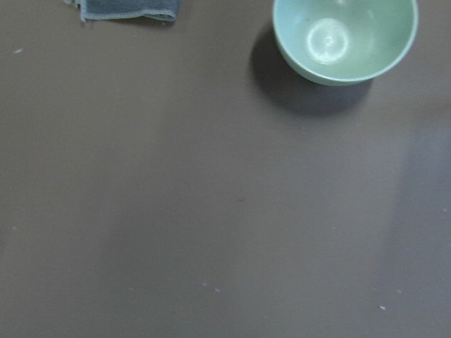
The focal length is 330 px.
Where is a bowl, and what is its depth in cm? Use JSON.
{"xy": [344, 39], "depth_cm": 35.7}
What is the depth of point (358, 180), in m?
0.344
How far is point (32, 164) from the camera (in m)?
0.347
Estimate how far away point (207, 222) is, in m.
0.339
